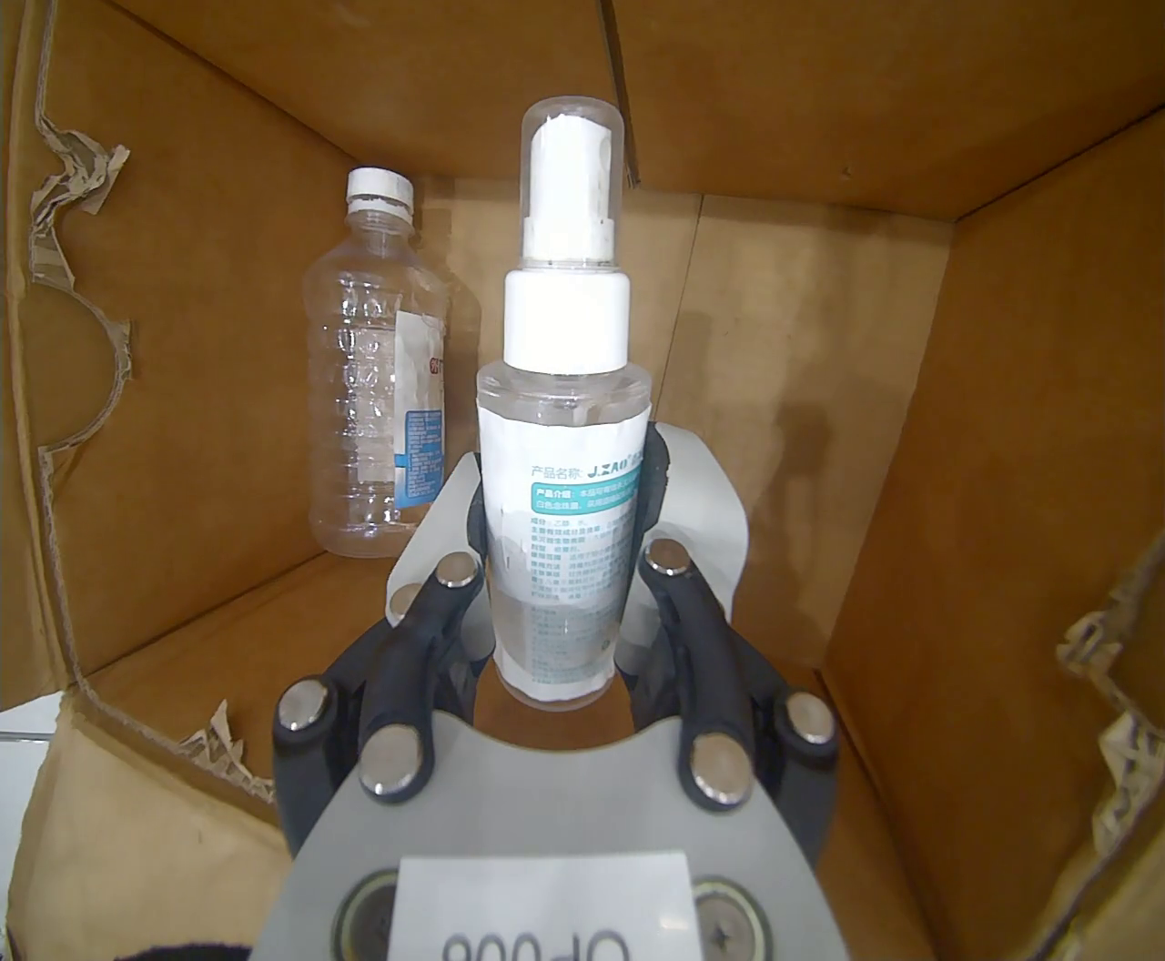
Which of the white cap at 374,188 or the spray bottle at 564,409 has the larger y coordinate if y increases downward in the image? the spray bottle
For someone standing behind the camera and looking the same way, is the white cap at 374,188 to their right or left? left
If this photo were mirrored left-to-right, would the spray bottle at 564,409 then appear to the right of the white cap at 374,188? no
